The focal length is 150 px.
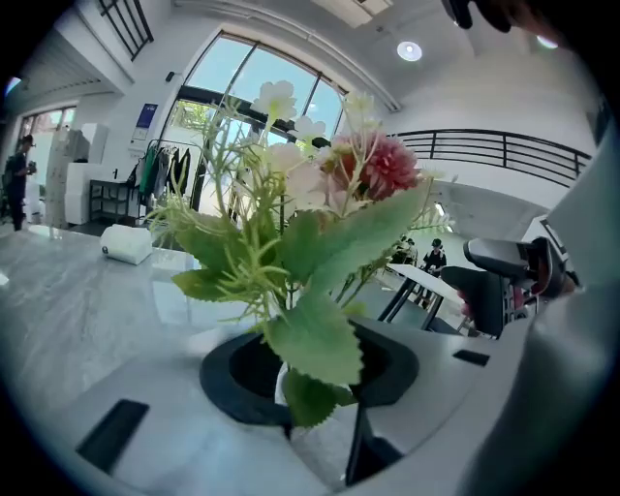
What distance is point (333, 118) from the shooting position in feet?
10.008

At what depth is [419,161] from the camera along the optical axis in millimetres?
2551

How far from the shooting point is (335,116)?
305.3 centimetres

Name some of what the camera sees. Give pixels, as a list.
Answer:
- flowers (329, 193)
- vase (322, 448)
